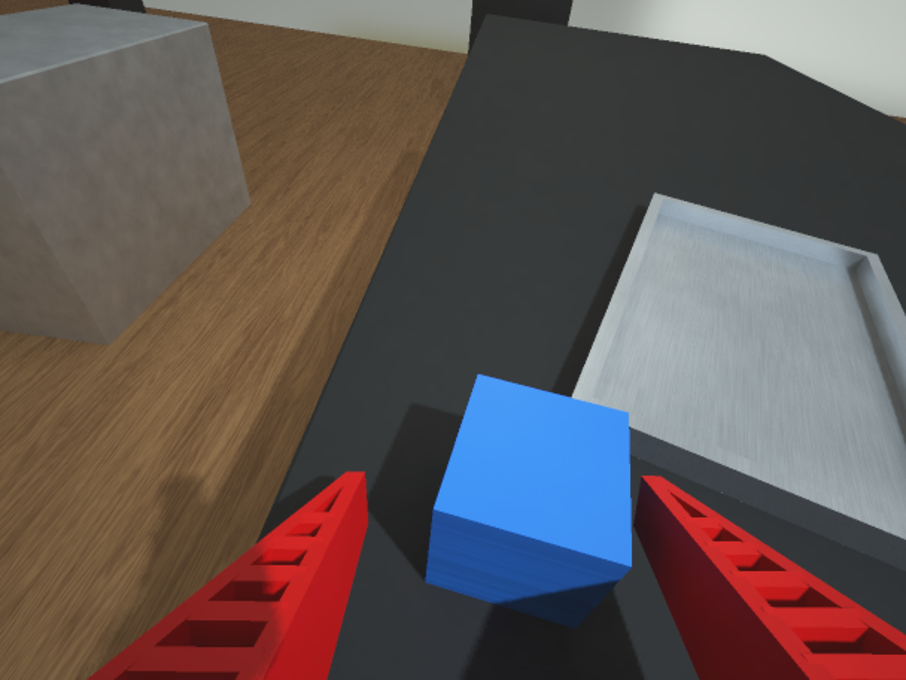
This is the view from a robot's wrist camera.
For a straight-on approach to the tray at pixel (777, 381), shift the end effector 12.5 cm right and 0.1 cm up.
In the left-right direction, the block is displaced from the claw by 0.5 cm right.
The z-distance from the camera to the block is 9.7 cm.
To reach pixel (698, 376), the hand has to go right.
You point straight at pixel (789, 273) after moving 18.1 cm right and 3.5 cm up.
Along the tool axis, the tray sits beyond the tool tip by 8.2 cm.
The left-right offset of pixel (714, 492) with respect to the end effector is 7.6 cm right.
